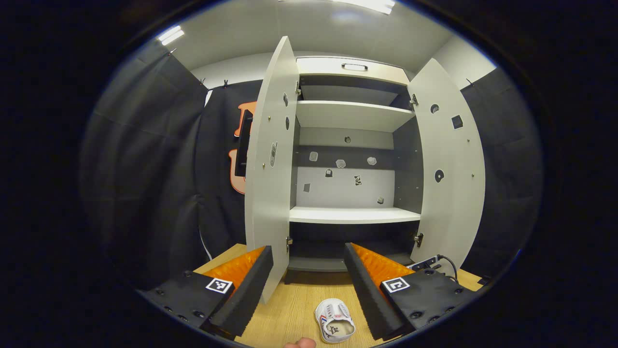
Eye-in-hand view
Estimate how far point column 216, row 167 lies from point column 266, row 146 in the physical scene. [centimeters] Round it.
I get 86 centimeters.
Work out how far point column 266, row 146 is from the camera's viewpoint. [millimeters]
Around 267 millimeters.
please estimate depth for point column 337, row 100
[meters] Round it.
Point column 337, row 100 sits about 0.73 meters away.
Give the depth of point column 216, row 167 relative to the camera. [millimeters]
Depth: 920 millimeters.
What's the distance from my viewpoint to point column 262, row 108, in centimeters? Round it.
Somewhere near 23 centimeters.
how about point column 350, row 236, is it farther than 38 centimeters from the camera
Yes
